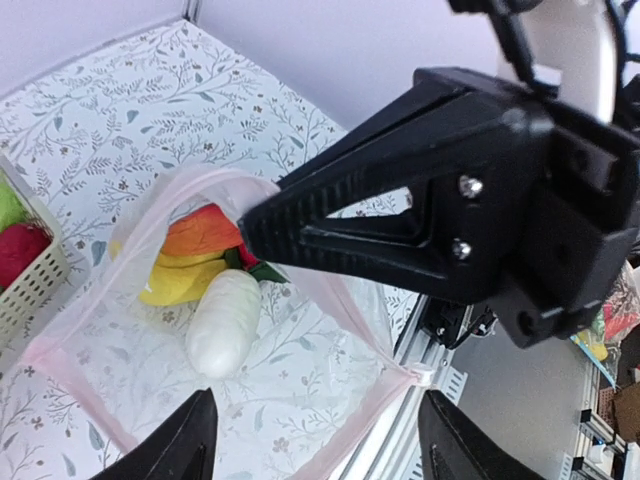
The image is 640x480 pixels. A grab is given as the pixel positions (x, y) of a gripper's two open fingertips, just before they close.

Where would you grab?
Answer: [[175, 324], [264, 345]]

